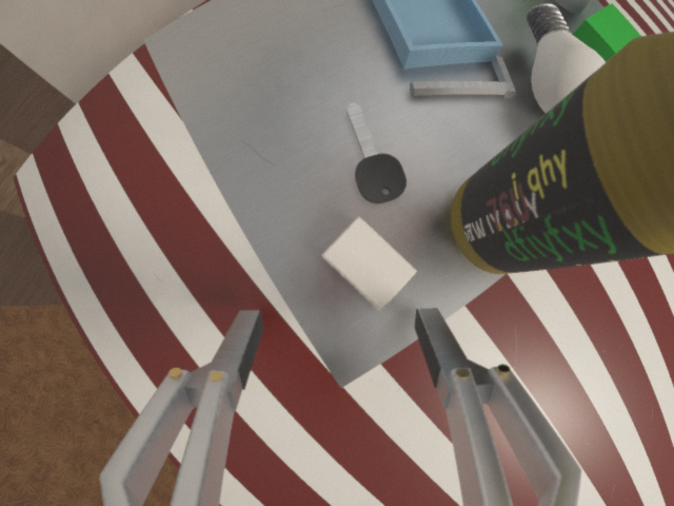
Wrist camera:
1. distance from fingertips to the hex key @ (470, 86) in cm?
About 14.7 centimetres.
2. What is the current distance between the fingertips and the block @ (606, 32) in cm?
About 26.6 centimetres.
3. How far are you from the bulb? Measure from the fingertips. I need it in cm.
About 18.1 centimetres.
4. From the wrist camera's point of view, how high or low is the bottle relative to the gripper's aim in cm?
Up by 7.4 centimetres.
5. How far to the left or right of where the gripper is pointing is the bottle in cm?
Right by 6.1 centimetres.
